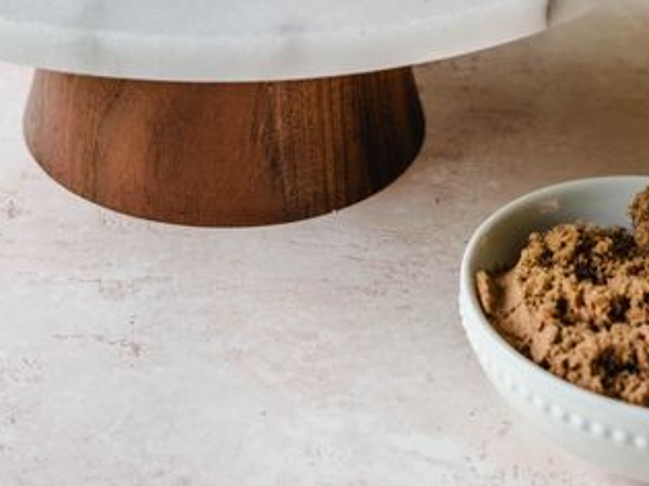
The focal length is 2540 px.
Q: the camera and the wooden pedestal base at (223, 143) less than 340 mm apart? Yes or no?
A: No
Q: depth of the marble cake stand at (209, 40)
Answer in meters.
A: 0.731 m
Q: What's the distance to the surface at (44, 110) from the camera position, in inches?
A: 33.7 in
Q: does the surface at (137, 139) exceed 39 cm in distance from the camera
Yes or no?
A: Yes
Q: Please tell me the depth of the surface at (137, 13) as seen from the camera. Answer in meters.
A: 0.746 m
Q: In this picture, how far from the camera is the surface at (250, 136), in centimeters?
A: 81.7 cm
